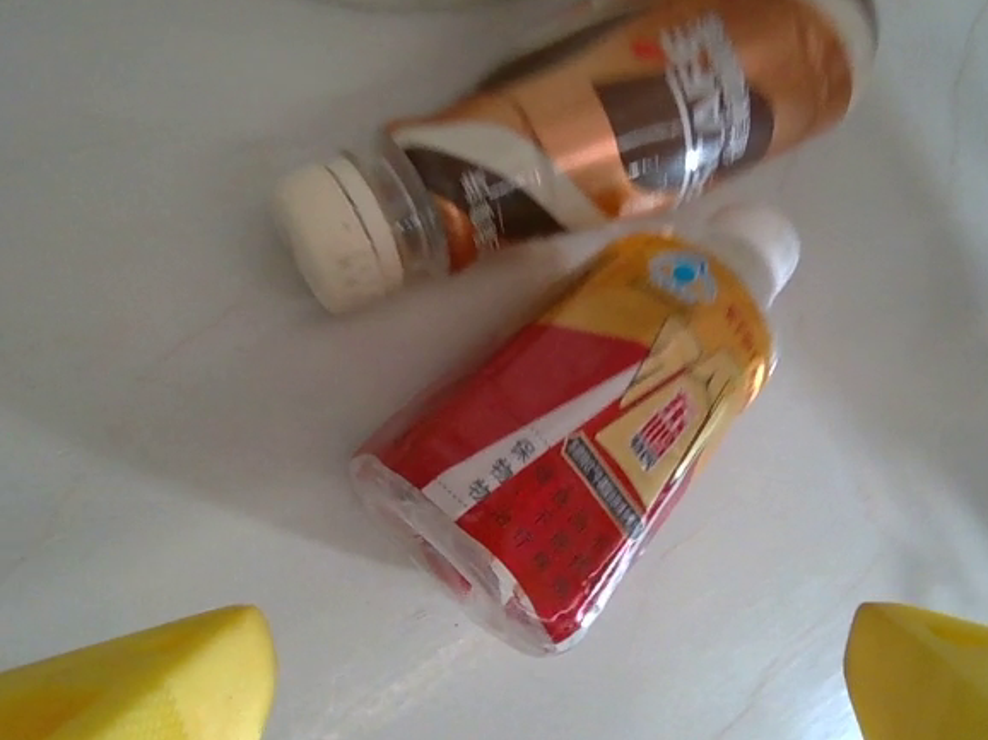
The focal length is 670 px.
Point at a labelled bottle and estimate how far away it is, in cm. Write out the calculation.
Position in the image: (670, 84)
Edge pixels: (549, 37), (613, 219)
Apparent size = √((613 − 549)² + (219 − 37)²) = 193 px
True size ≈ 4.5 cm
Distance from the camera = focal length × true size / apparent size = 670 × 4.5 / 193 = 15.6 cm
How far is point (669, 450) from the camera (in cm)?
14.5
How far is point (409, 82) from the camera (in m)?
0.180
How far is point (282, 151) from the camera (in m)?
0.163
